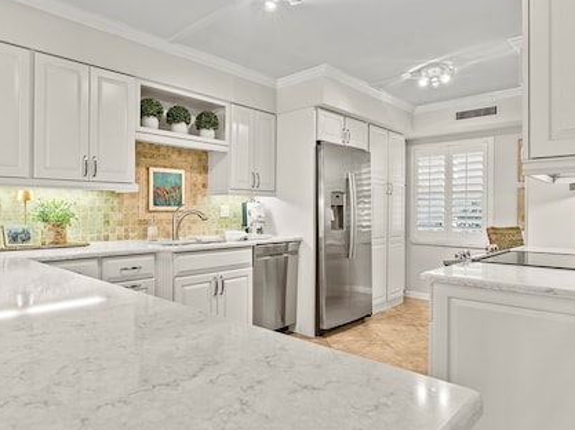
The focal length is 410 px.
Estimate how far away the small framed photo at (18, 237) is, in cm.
274.4
